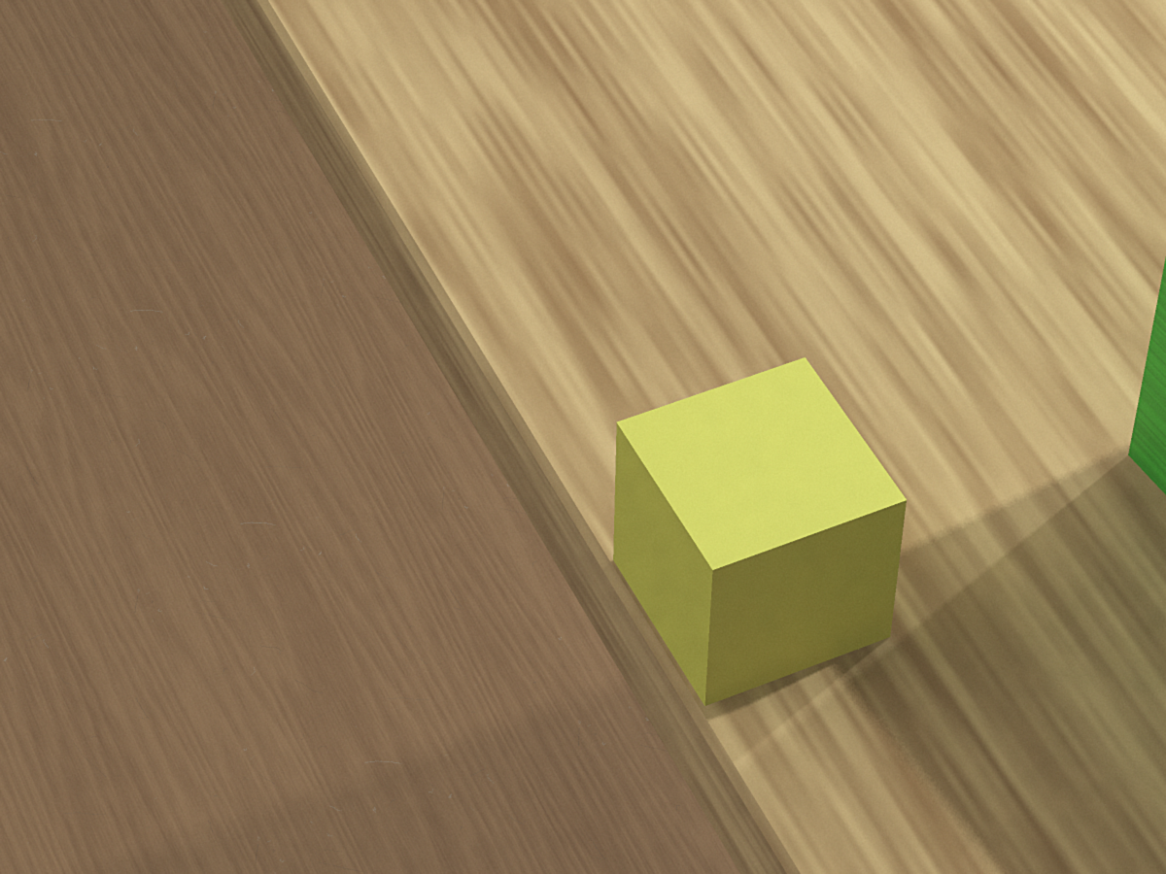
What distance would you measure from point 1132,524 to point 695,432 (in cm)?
11.7

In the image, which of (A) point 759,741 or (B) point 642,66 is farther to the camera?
(B) point 642,66

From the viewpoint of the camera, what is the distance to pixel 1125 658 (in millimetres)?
785

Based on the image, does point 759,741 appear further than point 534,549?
No

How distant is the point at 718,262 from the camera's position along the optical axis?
871mm

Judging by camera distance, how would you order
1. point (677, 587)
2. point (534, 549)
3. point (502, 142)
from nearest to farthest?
1. point (677, 587)
2. point (502, 142)
3. point (534, 549)

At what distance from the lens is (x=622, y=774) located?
1.853 m

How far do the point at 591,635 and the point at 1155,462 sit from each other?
3.654ft

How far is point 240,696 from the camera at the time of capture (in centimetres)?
188.6

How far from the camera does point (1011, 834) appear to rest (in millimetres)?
751

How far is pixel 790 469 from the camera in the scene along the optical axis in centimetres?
75.9

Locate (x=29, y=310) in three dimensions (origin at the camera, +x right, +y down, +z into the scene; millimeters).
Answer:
(-337, -77, 2085)

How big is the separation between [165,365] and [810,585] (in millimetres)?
1332

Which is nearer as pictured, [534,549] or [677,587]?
[677,587]

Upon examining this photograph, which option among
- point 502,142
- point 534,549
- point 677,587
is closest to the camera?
point 677,587

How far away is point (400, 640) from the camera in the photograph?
1.914 meters

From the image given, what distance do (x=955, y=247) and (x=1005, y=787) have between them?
0.560 feet

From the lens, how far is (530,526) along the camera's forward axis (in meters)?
1.972

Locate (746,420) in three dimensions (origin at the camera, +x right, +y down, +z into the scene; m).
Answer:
(0.037, -0.004, 0.769)

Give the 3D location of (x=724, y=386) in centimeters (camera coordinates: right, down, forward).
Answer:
(3.2, -1.1, 77.6)

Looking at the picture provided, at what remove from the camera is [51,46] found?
2.248 metres

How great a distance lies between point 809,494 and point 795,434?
1.8 cm

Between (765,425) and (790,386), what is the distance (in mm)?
14
